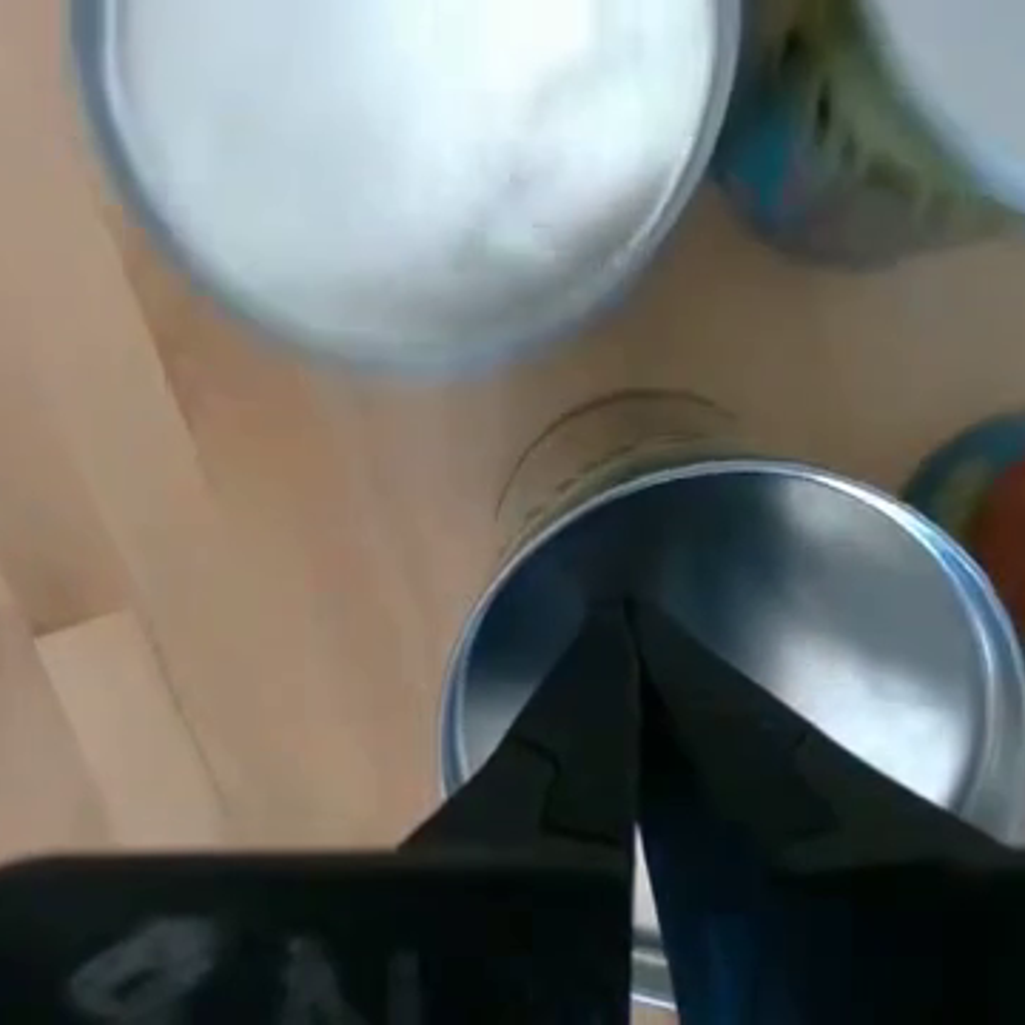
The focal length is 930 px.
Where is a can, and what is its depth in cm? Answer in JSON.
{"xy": [795, 568], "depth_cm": 11.9}
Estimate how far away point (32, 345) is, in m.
0.34
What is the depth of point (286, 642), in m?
0.36
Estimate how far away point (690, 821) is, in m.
0.07
